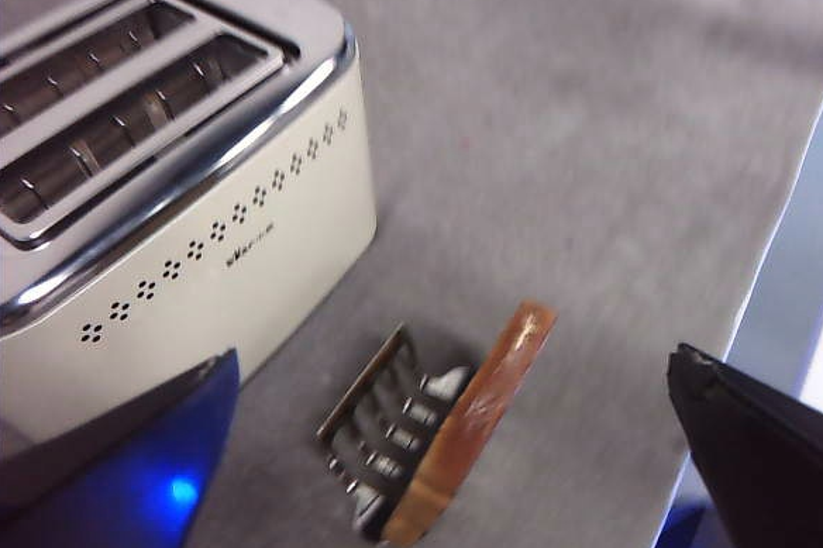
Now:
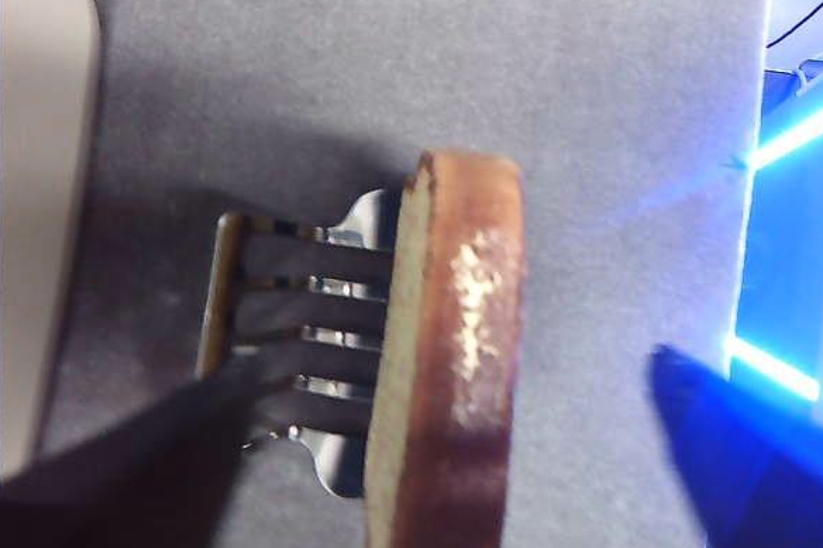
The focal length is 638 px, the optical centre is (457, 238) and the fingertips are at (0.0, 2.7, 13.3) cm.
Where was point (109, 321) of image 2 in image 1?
[286, 375]
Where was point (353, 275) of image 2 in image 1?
[432, 406]
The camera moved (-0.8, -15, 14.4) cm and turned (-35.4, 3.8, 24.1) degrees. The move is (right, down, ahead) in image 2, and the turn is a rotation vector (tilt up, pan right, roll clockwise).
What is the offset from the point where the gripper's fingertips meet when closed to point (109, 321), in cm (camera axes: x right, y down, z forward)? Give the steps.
Same point in image 1: (286, 375)
Lens distortion: small
With the camera's turn undone = (286, 375) rotated by (35.4, -3.8, -24.1) degrees = (223, 49)
Parallax in y = 49 − 321 = -272 px
Pixels from centre = 49 − 238 = -189 px
Depth = (focal length × move down − pixels from centre × move ahead) / parallax = (638 × (-15) − (-189) × 14.4) / (-272) = (-9570 − (-2721.6)) / (-272) = -6848.4 / (-272) = 25.2 cm
Right of the camera = (x − centre x) × depth / focal length = (109 − 457) × 25.2 / 638 = -13.7 cm
Down from the camera = (y − centre y) × depth / focal length = (321 − 238) × 25.2 / 638 = 3.3 cm
Offset = (right, down, depth) − fingertips = (-13.7, 3.3, 25.2) − (0.0, 2.7, 13.3) = (-13.7, 0.6, 11.9) cm
Would the fingertips close on that exact spot? no
